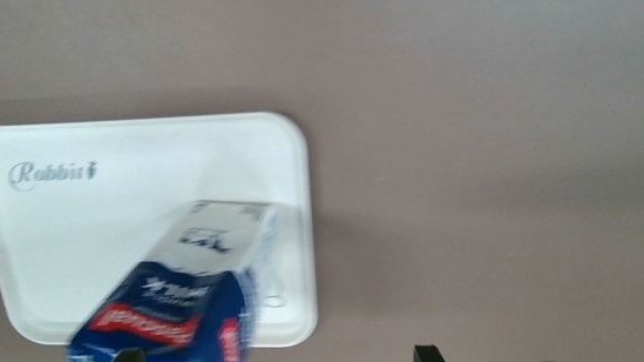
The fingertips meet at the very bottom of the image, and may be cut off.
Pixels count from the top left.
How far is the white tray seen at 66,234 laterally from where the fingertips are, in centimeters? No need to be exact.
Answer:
21 centimeters to the left
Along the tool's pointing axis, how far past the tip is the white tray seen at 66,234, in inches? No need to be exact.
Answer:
10 inches
